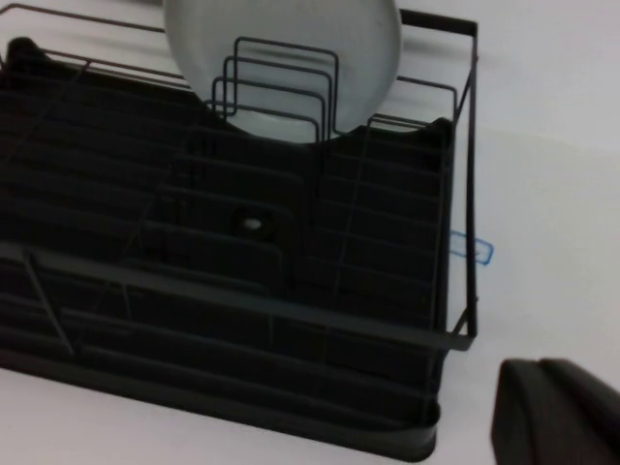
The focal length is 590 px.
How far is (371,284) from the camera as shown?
40.5 centimetres

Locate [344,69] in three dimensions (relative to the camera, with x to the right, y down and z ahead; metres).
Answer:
(0.029, -0.142, 0.474)

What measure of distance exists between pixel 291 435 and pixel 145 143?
0.257 metres

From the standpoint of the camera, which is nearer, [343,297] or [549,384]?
[549,384]

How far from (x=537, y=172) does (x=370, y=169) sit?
15.4 cm

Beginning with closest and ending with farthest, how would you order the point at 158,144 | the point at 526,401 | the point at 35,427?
1. the point at 526,401
2. the point at 35,427
3. the point at 158,144

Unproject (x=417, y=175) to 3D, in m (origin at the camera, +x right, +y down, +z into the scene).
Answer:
(0.087, -0.056, 0.472)

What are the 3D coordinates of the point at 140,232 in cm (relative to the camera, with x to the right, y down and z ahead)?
(-11.6, -0.9, 41.0)

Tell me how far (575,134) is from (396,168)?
190 mm

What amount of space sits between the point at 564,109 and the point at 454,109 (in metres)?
0.112

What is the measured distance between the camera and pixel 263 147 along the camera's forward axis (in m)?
0.481

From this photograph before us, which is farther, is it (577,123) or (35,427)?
(577,123)

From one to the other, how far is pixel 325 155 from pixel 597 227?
0.228 m

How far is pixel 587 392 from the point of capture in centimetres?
9.9

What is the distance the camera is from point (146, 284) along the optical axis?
0.263 meters

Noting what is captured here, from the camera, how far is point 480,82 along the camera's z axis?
20.75 inches

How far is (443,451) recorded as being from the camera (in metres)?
0.357

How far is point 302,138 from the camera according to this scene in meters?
0.493

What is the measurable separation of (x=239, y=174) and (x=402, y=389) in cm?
21.3

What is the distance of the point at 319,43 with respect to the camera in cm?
47.2

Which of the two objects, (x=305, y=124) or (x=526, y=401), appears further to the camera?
(x=305, y=124)

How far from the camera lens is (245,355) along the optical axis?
0.360 metres

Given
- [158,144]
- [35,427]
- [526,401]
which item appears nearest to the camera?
[526,401]
